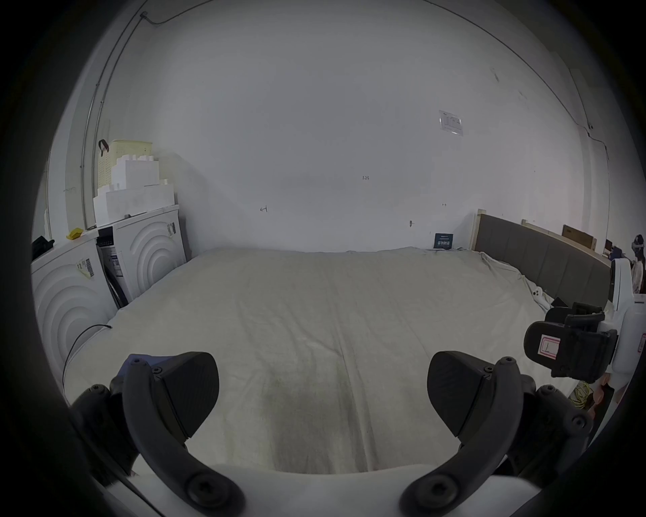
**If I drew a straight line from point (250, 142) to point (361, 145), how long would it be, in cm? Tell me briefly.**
Estimated: 69.8 cm.

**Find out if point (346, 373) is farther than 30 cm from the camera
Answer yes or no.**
yes

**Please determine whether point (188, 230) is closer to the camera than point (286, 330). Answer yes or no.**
no

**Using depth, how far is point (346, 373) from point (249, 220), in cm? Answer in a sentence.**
It comes to 109.9 cm.

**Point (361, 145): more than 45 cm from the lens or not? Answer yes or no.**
yes

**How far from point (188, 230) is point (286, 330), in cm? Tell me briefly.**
approx 120.4 cm

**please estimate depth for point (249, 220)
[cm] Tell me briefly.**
Close to 118.5 cm.

